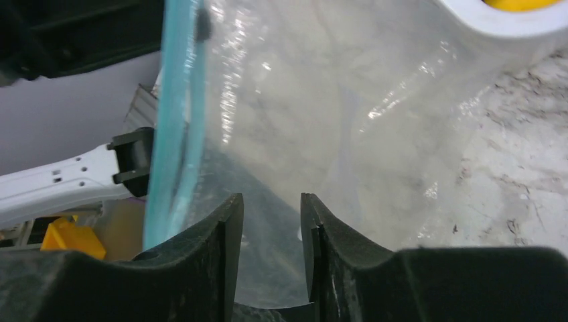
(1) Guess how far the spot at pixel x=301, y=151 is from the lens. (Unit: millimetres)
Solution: 397 millimetres
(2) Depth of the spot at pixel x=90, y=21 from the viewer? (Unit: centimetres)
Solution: 14.2 centimetres
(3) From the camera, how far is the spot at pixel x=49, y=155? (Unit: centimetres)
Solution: 57.6 centimetres
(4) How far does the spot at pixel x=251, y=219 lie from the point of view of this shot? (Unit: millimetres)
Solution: 432 millimetres
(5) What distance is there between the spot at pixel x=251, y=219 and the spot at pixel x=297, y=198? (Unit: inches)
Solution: 3.3 inches
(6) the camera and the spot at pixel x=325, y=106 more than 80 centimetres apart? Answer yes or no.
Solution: no
